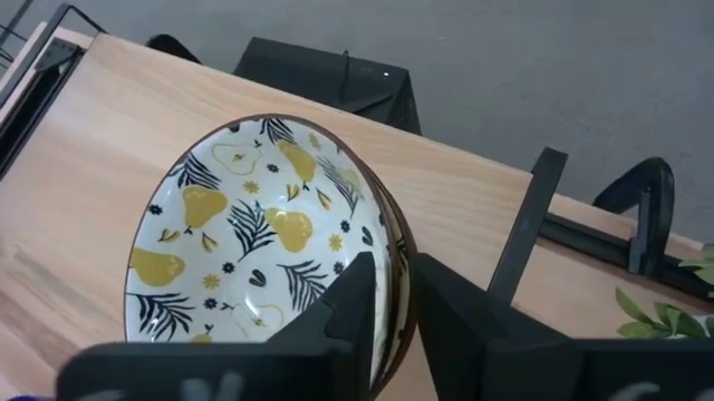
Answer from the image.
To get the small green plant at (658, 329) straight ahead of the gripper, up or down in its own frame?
down
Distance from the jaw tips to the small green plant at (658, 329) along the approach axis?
around 13.3 cm
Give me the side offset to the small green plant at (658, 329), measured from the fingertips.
right 22.3 cm
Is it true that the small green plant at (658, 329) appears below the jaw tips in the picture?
yes
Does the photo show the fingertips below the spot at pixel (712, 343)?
no
